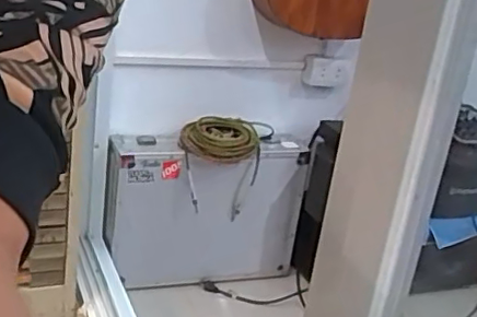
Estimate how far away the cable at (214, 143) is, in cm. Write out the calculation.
Edge pixels: (179, 134), (259, 144)
Actual span ~ 20.4 cm
Span in the image = sqrt((259 - 179)**2 + (144 - 134)**2) = 81 px
Focal length ~ 630 px
Depth = focal length * actual span / span in the image = 630 * 20.4 / 81 = 158.7 cm
